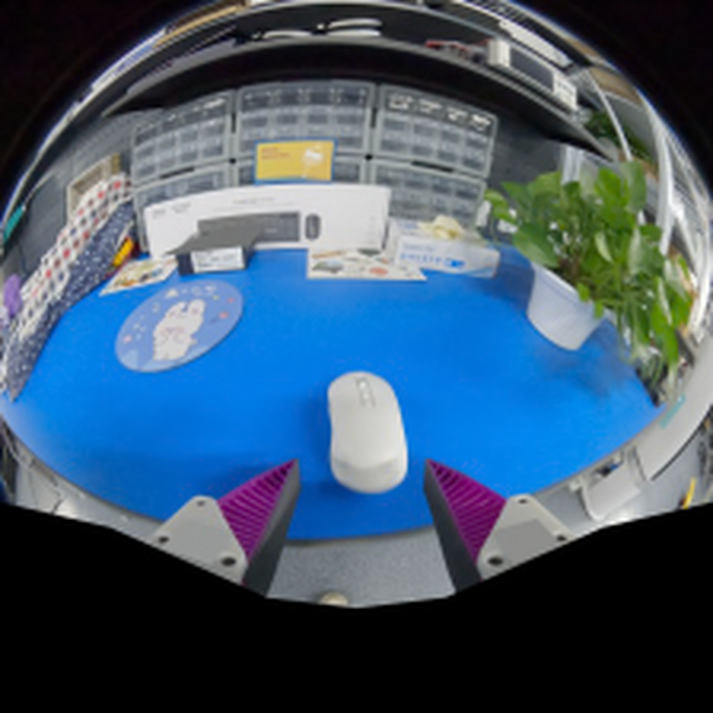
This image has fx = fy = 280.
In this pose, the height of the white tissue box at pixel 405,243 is 7 centimetres.
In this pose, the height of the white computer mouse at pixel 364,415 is 4 centimetres.
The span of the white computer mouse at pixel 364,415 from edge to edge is 6 centimetres.
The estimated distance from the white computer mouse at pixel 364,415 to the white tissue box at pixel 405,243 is 36 centimetres.
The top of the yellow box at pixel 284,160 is 22 centimetres above the table.
